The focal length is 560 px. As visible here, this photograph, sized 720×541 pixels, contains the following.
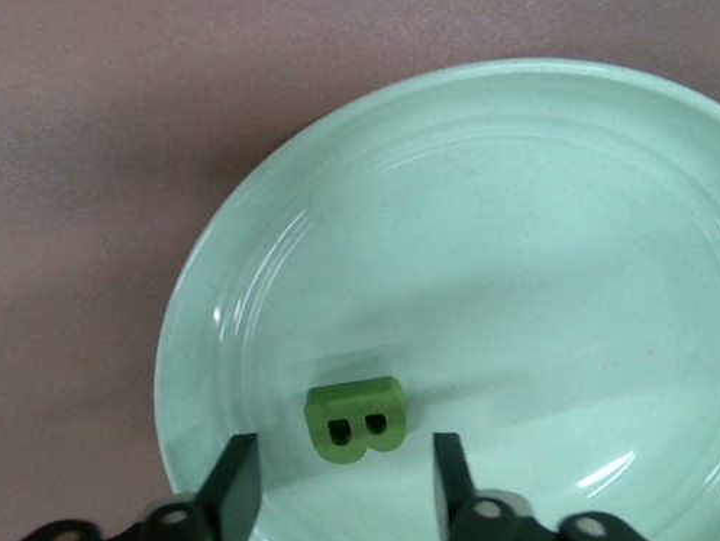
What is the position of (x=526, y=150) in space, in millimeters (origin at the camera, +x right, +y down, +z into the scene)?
(46, -33, 153)

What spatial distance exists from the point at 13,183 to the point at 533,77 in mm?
148

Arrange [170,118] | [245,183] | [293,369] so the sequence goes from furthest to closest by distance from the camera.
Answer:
[293,369] → [170,118] → [245,183]

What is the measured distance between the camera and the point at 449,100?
0.452 ft

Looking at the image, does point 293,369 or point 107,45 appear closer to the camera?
point 107,45

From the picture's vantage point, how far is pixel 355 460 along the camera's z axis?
18.1 cm

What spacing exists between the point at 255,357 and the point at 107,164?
71mm

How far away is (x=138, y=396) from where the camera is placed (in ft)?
0.618

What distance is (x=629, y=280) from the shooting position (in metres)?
0.167

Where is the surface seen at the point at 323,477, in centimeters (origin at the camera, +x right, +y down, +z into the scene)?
(-1.2, 7.0, 19.2)

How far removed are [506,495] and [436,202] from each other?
0.105 metres

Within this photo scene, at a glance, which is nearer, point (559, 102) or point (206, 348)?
point (559, 102)

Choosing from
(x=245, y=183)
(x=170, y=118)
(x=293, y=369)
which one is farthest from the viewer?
(x=293, y=369)

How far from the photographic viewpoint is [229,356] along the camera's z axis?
0.169m

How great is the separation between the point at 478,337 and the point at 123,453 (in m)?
0.127

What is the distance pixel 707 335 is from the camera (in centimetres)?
17.1

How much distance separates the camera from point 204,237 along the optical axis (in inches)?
5.50

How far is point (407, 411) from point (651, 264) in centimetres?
8.8

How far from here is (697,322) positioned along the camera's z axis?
0.170m

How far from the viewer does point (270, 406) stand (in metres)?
0.182

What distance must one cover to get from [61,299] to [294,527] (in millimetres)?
105

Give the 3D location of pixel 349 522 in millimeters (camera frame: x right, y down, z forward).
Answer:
(-3, 87, 196)

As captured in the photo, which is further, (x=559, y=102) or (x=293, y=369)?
(x=293, y=369)
